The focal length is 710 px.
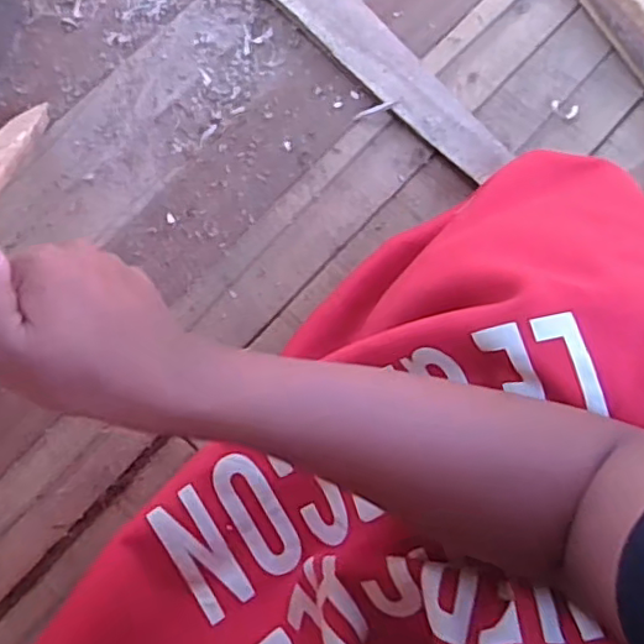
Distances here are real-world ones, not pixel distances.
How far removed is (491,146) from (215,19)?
28.7 cm

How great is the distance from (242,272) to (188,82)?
19.3 cm

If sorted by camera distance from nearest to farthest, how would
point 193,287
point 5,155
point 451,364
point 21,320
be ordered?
point 21,320
point 451,364
point 5,155
point 193,287

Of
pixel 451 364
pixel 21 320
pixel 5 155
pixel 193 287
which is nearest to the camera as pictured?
pixel 21 320

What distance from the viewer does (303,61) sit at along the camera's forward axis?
63.6 centimetres

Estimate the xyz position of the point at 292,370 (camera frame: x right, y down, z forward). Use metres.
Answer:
(-0.015, 0.022, 0.370)

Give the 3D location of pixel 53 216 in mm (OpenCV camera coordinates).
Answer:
(-235, -96, 619)

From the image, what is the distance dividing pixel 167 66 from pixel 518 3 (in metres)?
0.34

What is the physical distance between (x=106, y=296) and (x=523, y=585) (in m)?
0.28

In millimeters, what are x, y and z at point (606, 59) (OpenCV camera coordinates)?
(264, -247, 634)

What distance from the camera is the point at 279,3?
633mm

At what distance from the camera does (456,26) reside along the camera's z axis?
0.63 m

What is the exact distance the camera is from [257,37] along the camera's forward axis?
25.38 inches

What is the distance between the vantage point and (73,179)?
623mm

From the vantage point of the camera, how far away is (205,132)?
63.0 centimetres

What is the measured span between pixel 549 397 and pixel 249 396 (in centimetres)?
18.2

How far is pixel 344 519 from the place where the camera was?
0.50 metres

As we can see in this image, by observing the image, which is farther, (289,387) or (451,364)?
(451,364)

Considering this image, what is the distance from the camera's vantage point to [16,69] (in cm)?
64.0

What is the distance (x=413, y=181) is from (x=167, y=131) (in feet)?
0.74

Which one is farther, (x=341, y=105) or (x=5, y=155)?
(x=341, y=105)

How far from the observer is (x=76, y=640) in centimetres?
44.9

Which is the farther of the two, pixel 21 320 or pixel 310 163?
pixel 310 163
